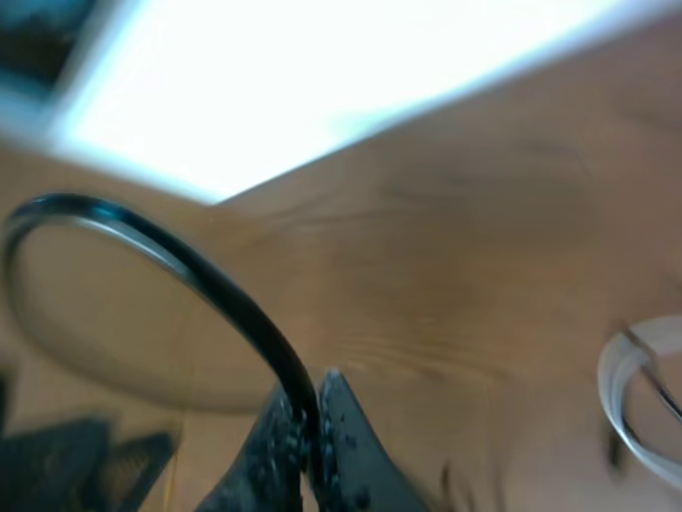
Which is further off, point (107, 131) or point (570, 94)?
A: point (570, 94)
B: point (107, 131)
=> B: point (107, 131)
Camera-wise, point (414, 60) or point (185, 371), which is closer?
A: point (414, 60)
B: point (185, 371)
=> A: point (414, 60)
Point (581, 206) and point (171, 61): which of them is farther from the lens?
A: point (581, 206)
B: point (171, 61)
=> B: point (171, 61)
Give me the range from the camera to point (157, 29).
A: 36.6 centimetres
B: 25.3 centimetres
C: 52.9 centimetres
D: 17.5 centimetres
=> C: 52.9 centimetres
dist point (581, 206) to point (570, 94)?
A: 7.9 centimetres
B: 12.3 centimetres
=> B: 12.3 centimetres
Can you estimate how far point (185, 371) is from point (157, 29)?
A: 66.1 centimetres
B: 145.3 centimetres
=> A: 66.1 centimetres
